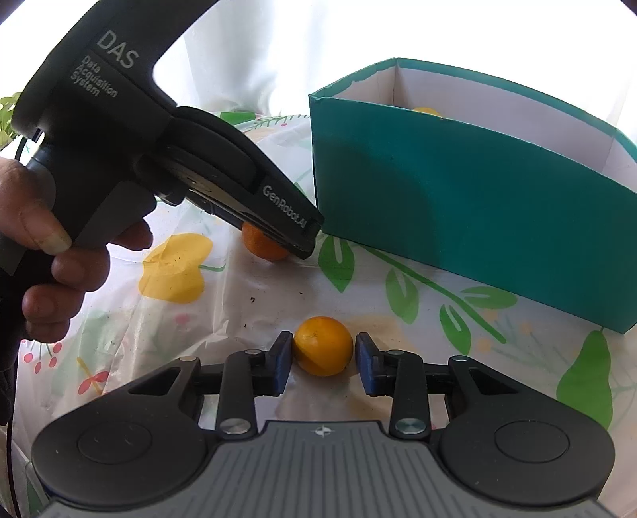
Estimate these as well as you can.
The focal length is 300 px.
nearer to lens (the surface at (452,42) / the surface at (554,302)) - The surface at (554,302).
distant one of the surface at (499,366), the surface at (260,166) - The surface at (499,366).
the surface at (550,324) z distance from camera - 15.9 centimeters.
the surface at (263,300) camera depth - 19.1 centimeters.
